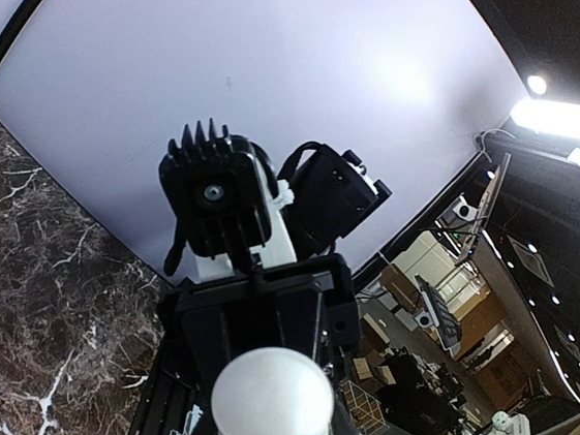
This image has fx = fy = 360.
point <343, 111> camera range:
709 mm
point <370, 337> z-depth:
3672 mm
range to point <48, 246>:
493 mm
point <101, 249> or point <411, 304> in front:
point <101, 249>
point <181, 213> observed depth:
141 mm
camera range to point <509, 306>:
5234 mm
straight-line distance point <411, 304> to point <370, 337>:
3055 mm
